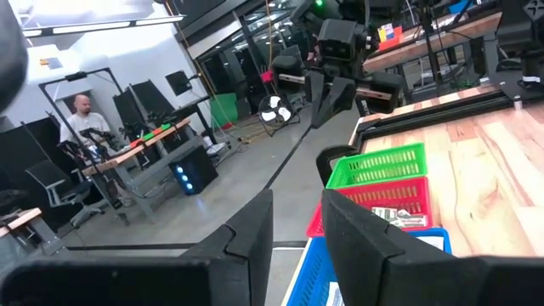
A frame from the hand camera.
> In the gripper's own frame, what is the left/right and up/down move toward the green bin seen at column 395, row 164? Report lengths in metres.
right by 0.209, down by 0.129
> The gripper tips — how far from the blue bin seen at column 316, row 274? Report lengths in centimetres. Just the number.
26.0
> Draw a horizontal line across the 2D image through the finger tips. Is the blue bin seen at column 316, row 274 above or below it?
below
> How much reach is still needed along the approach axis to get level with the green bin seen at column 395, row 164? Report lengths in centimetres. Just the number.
36.6
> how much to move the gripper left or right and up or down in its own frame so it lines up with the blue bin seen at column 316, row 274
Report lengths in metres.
right by 0.041, down by 0.194
